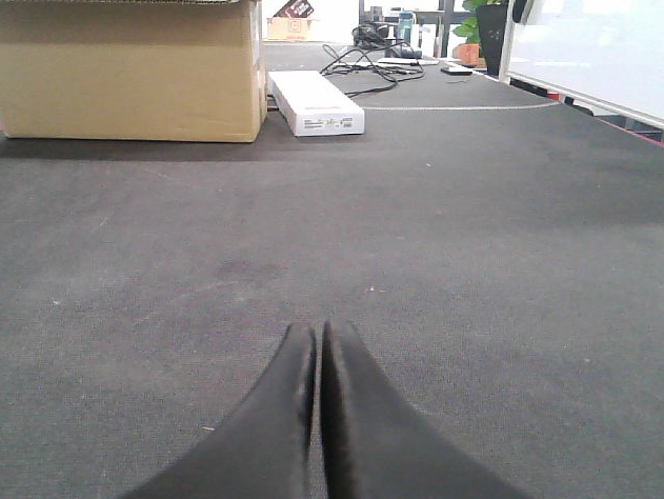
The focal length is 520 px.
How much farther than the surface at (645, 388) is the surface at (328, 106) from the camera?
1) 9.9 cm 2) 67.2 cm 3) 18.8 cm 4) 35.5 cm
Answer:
2)
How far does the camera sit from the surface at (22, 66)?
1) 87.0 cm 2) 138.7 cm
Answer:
1)
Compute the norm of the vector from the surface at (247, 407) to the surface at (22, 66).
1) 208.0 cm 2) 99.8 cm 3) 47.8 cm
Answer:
2)
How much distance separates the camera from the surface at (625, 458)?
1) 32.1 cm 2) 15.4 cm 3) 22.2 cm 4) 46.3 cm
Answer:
1)
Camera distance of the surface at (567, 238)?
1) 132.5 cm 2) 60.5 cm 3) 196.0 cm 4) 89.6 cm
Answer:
2)
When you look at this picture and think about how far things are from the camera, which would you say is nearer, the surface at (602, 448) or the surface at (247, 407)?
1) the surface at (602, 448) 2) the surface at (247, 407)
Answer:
2)
